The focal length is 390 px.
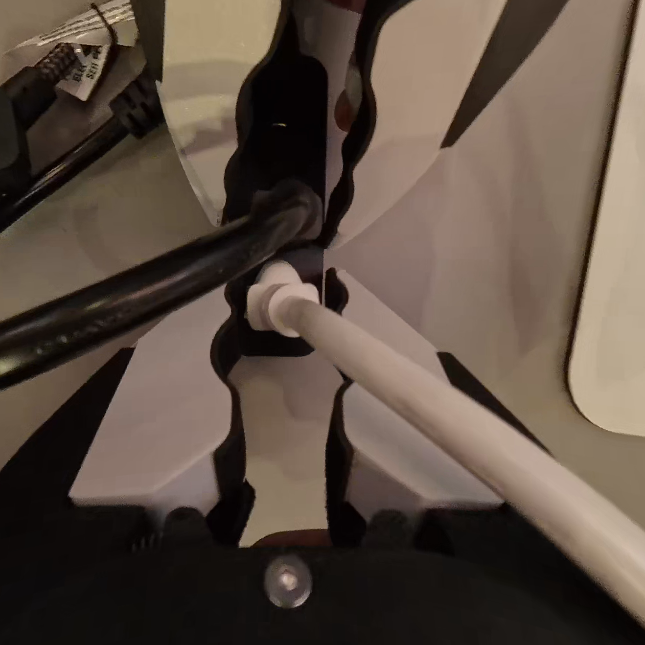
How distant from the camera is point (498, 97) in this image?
188mm

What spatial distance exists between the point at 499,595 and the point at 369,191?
0.107m

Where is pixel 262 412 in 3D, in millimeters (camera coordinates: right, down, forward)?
(-29, 42, 184)

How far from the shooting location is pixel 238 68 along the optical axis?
97 mm

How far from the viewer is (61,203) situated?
0.526 feet

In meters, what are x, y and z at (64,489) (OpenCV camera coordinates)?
(-0.042, 0.027, 0.061)

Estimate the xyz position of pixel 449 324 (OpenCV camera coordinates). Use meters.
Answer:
(0.059, 0.000, 0.195)

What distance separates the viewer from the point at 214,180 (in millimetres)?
122

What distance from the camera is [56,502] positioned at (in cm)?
5.9

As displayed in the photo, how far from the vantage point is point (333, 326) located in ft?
0.264

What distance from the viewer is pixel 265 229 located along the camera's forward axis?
0.226 ft

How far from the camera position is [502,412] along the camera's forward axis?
0.271 ft

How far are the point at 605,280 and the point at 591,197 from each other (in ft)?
0.131

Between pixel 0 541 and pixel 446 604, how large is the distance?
0.201 ft

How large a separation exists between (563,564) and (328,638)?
36mm

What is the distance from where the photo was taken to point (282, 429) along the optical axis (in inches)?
7.33

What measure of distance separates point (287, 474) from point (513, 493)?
14.5 cm
